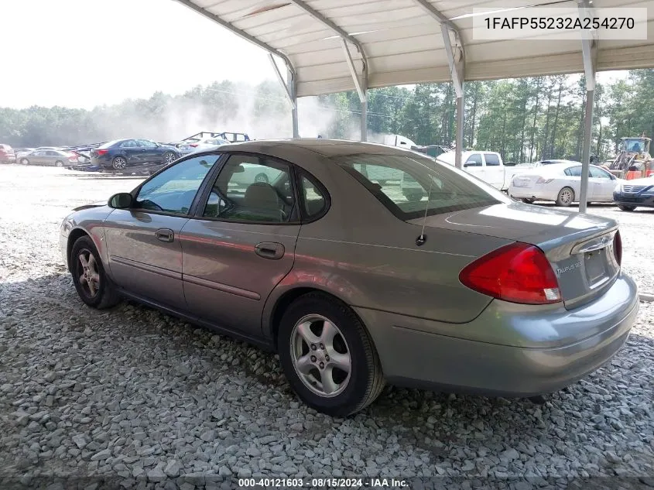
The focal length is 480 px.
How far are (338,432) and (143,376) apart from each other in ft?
4.49

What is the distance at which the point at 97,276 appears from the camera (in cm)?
418

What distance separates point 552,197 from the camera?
44.4ft

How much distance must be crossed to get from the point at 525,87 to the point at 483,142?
5.98 m

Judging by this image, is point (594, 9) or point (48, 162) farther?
point (48, 162)

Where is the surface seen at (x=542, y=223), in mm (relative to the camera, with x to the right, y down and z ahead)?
(1054, -106, 2350)

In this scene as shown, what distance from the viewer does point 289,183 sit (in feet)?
9.18

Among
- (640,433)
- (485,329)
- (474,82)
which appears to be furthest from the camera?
(474,82)

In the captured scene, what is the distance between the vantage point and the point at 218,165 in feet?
10.6

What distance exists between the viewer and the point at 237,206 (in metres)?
3.03

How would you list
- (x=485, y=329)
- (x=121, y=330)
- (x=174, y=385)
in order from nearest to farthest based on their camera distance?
(x=485, y=329) < (x=174, y=385) < (x=121, y=330)

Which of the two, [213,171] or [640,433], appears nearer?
[640,433]

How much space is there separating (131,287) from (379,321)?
237 cm

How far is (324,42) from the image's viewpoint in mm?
9852

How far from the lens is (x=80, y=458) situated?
2.24 metres

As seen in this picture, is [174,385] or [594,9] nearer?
[174,385]

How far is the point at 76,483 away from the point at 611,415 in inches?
107

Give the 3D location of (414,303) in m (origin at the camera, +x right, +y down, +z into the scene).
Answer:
(0.40, 0.26, 2.18)

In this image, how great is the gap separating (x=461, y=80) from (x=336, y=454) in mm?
7943

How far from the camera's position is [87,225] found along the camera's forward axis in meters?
4.17

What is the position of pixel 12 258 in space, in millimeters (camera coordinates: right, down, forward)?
(-4175, 175, 6371)

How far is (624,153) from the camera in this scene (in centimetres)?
2342

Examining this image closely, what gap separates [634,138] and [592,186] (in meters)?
13.3
